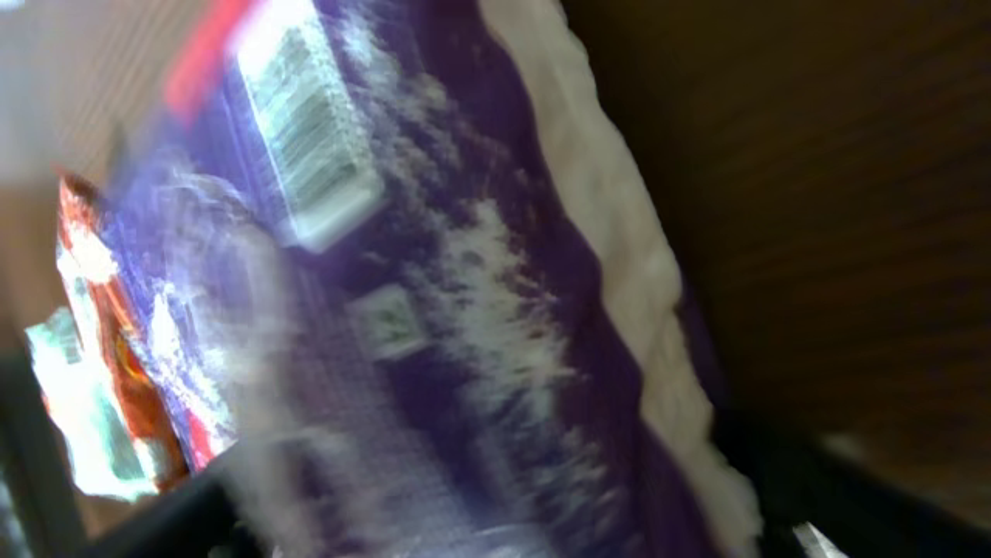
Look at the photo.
Question: In this image, how far are the gripper's fingertips from the package at (x=383, y=237)? (Unit: millimeters) Roughly is fine. Reply in plain English.
Answer: The fingertips are 50 mm from the package at (x=383, y=237).

